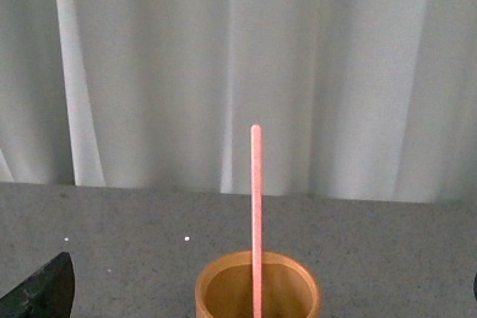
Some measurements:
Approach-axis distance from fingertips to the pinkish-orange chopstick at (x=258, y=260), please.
184 mm
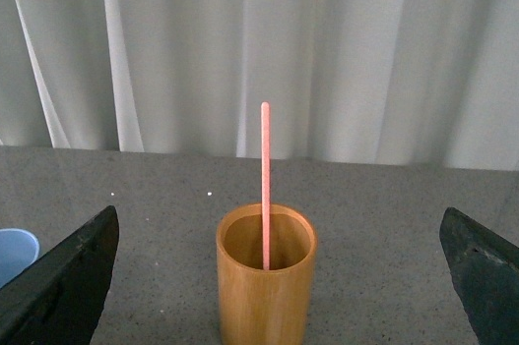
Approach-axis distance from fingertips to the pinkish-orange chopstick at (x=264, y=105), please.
229 mm
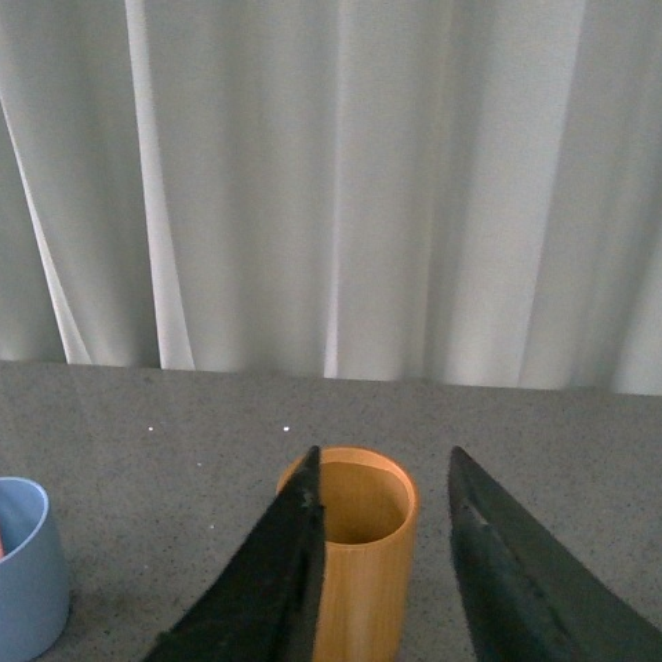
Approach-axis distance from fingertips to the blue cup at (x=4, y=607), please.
117 mm
